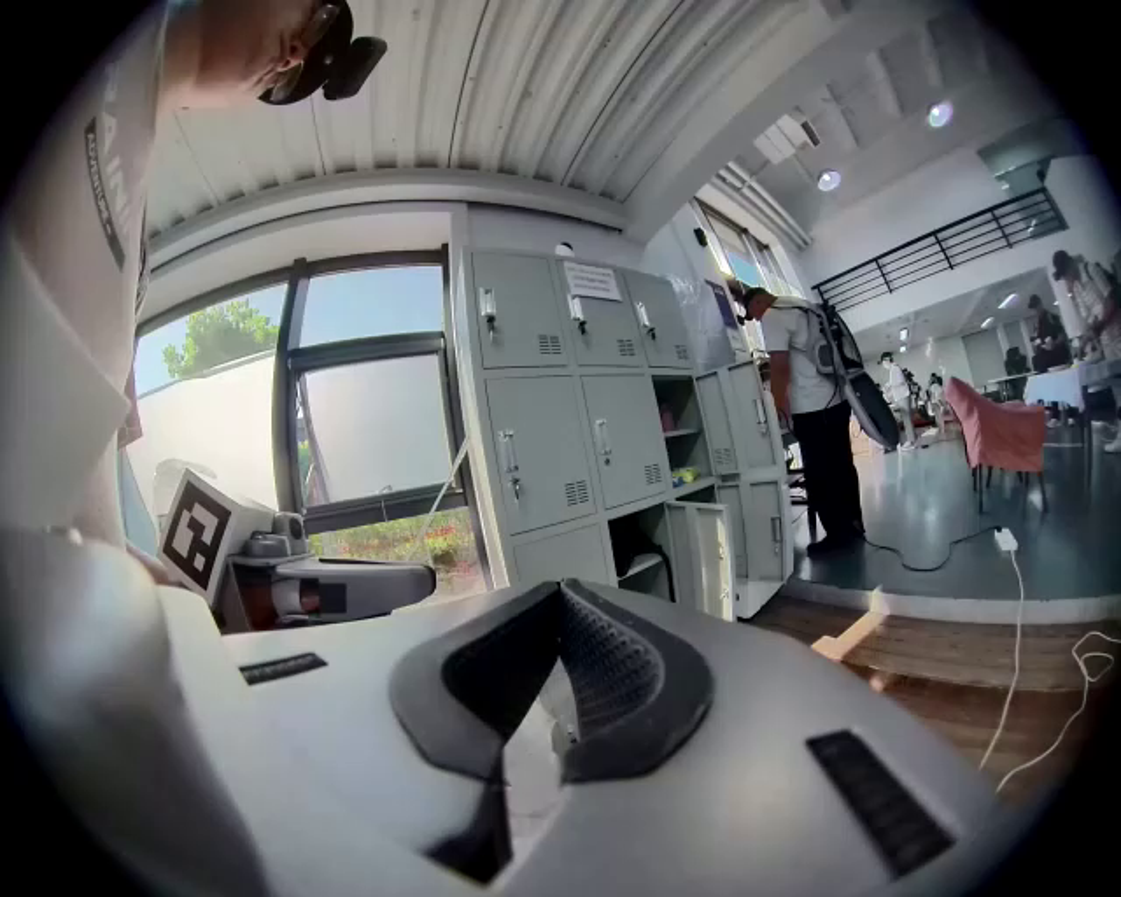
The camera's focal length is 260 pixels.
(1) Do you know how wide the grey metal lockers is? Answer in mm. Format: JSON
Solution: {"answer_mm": 246}
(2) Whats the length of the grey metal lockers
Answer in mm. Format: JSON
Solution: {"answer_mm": 416}
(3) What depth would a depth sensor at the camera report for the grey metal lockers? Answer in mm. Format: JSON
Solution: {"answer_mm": 755}
